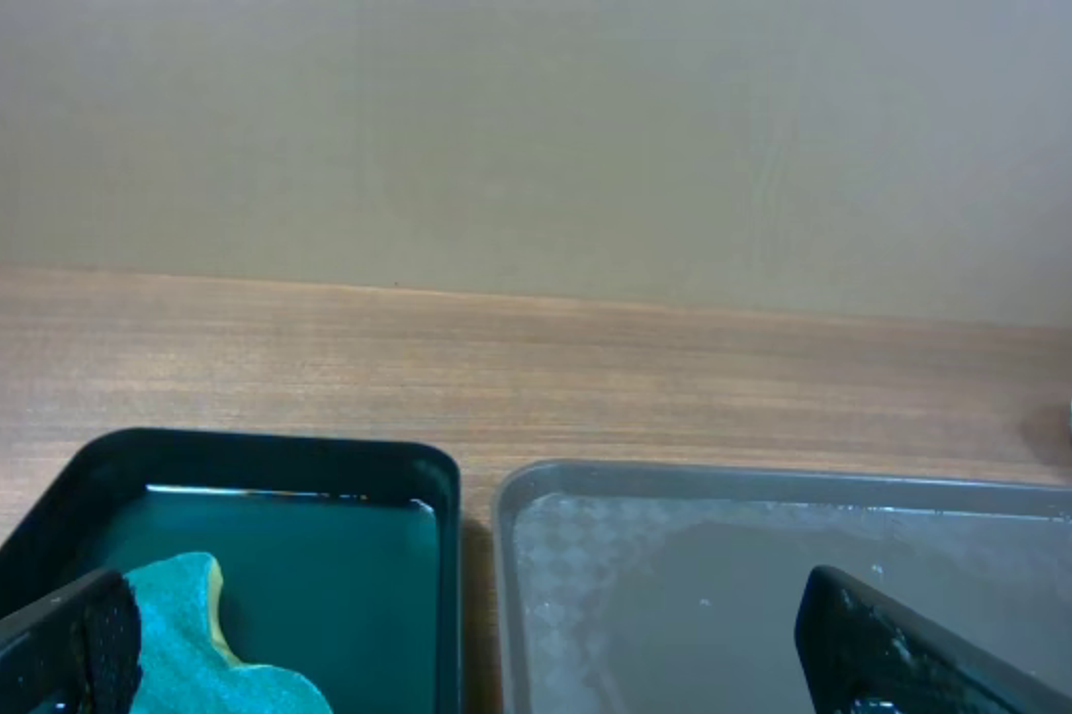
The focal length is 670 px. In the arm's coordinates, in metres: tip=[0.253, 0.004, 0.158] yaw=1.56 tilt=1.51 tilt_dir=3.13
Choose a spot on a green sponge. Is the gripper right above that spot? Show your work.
Green sponge: pixel (207, 694)
Spot straight below the gripper: below the picture
Offset right in the picture ~ -0.078 m
Offset up in the picture ~ 0.073 m
Picture right, in the arm's axes = (cos(yaw), sin(yaw)) = (cos(1.56), sin(1.56)) = (0.011, 1.000)
Picture up, in the arm's axes = (-sin(yaw), cos(yaw)) = (-1.000, 0.011)
Move = offset right * picture right + offset up * picture up = -0.078 * (0.011, 1.000) + 0.073 * (-1.000, 0.011) = (-0.074, -0.077) m
Goal = tip + move = (0.253, 0.004) + (-0.074, -0.077) = (0.179, -0.073) m
Distance to move = sqrt((-0.074)**2 + (-0.077)**2) = 0.107 m
Lined up (within 0.02 m)? 0.107 >= 0.02, so no
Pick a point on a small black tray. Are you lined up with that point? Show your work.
Small black tray: pixel (320, 514)
Spot straight below the gripper: below the picture
Offset right in the picture ~ -0.065 m
Offset up in the picture ~ 0.197 m
Picture right, in the arm's axes = (cos(yaw), sin(yaw)) = (cos(1.56), sin(1.56)) = (0.011, 1.000)
Picture up, in the arm's axes = (-sin(yaw), cos(yaw)) = (-1.000, 0.011)
Move = offset right * picture right + offset up * picture up = -0.065 * (0.011, 1.000) + 0.197 * (-1.000, 0.011) = (-0.198, -0.063) m
Goal = tip + move = (0.253, 0.004) + (-0.198, -0.063) = (0.055, -0.059) m
Distance to move = sqrt((-0.198)**2 + (-0.063)**2) = 0.208 m
Lined up (within 0.02 m)? 0.208 >= 0.02, so no
